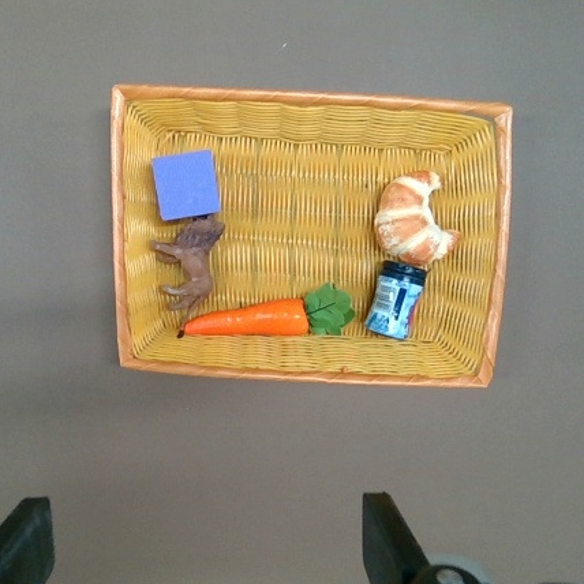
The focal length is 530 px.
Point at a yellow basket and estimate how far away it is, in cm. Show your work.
Pixel: (306, 161)
Edges: (114, 229), (506, 244)
Size in pixels = sqrt((506 - 114)**2 + (244 - 229)**2) = 392 px
Real size ~ 39.2 cm
Distance from the camera = focal length * real size / size in pixels = 530 * 39.2 / 392 = 53.0 cm
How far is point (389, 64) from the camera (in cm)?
56.3
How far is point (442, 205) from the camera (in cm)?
57.3
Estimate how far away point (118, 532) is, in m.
0.632
